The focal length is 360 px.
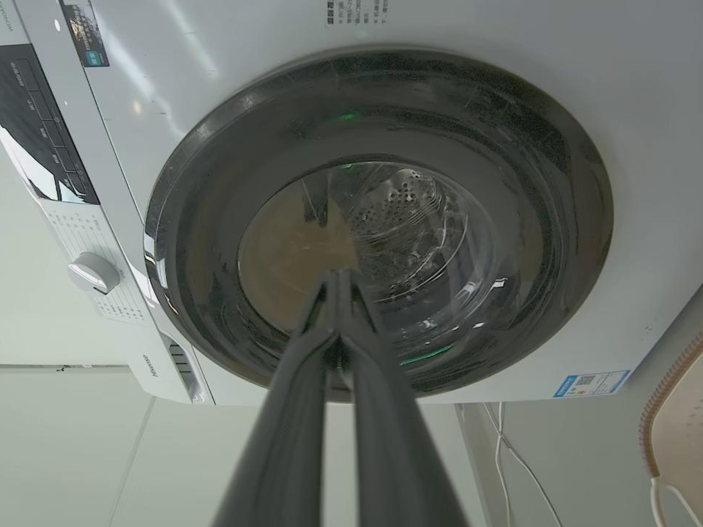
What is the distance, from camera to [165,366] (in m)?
0.554

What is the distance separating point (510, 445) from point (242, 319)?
3.366 ft

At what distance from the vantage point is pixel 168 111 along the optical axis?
32.2cm

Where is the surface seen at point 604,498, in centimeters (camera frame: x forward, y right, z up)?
(73.4, 51.1, -47.7)

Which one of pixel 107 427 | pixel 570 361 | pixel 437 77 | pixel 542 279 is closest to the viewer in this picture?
pixel 437 77

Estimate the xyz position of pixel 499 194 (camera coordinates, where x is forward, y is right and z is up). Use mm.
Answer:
(362, 145, 69)

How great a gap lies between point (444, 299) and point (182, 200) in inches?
14.37

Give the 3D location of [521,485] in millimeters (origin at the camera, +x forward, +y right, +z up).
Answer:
(1068, 494, -650)

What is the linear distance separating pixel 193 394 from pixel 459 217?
1.649 feet

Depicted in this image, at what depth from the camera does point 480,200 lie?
14.66 inches

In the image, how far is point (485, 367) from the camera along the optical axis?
52.4 centimetres

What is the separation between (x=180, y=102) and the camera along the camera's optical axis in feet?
1.033

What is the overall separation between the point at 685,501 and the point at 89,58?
2.596ft

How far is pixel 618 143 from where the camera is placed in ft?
1.213

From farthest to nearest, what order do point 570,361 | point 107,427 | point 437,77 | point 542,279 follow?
1. point 107,427
2. point 570,361
3. point 542,279
4. point 437,77

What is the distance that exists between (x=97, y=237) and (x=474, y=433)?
55.75 inches

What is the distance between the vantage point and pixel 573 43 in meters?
0.310

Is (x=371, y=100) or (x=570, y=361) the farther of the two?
(x=570, y=361)

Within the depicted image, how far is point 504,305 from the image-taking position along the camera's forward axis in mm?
468

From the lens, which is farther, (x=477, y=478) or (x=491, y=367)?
(x=477, y=478)

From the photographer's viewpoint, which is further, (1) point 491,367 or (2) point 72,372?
(2) point 72,372

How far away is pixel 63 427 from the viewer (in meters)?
1.243

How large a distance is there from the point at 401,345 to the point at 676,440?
1.181ft
